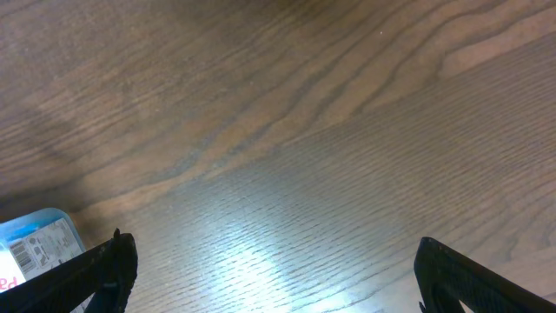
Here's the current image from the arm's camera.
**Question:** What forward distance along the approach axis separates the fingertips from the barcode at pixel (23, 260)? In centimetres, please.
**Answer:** About 8.3 cm.

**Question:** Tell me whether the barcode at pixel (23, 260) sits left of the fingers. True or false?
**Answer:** True.

